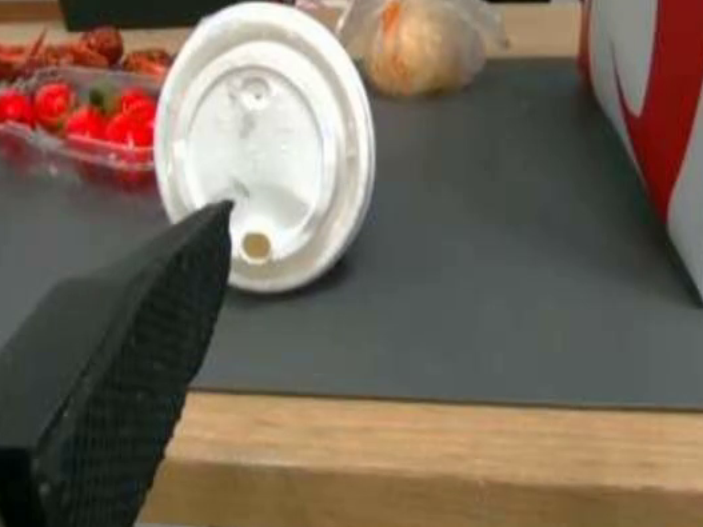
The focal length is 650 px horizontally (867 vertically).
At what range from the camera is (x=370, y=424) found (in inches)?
8.44

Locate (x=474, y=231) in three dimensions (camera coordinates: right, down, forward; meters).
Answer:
(0.059, -0.011, 0.306)

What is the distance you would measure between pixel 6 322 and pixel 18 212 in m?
0.11

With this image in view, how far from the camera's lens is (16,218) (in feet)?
1.24

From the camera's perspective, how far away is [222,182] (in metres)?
0.27

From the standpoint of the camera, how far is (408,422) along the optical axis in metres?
0.21

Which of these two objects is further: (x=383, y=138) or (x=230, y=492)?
(x=383, y=138)

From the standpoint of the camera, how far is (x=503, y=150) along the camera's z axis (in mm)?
387

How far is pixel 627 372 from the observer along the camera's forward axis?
214 mm

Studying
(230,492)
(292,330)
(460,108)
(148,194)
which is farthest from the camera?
(460,108)

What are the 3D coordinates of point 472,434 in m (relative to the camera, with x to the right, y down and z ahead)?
(0.039, 0.040, 0.204)

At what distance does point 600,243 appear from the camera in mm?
284

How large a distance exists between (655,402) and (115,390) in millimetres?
172

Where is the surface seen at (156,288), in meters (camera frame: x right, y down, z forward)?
(-0.027, 0.003, 0.097)

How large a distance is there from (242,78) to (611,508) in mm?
177

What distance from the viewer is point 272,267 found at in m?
0.27

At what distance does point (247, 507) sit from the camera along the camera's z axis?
214mm

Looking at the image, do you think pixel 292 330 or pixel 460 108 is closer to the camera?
pixel 292 330

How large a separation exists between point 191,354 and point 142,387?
0.050ft

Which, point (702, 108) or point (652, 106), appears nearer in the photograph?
point (702, 108)

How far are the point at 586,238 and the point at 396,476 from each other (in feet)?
0.47

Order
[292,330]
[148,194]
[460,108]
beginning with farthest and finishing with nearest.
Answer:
[460,108], [148,194], [292,330]

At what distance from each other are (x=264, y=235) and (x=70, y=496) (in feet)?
0.62
